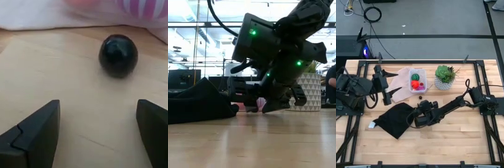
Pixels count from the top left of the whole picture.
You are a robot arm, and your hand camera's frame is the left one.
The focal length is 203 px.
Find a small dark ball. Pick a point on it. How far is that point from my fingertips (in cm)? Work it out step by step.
Where the fingertips would meet: at (103, 108), depth ≈ 10.9 cm
Small dark ball: at (118, 55), depth ≈ 10.8 cm
Forward = object depth - fingertip depth = 10.8 - 10.9 = -0.1 cm
Right of the fingertips ≈ 0.8 cm
Down from the fingertips ≈ -2.8 cm
Straight-line distance = √(forward² + right² + down²) = √((-0.1)² + 0.8² + (-2.8)²) = 2.9 cm
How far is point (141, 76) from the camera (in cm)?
11.8
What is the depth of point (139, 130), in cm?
10.3
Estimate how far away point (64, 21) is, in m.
0.15
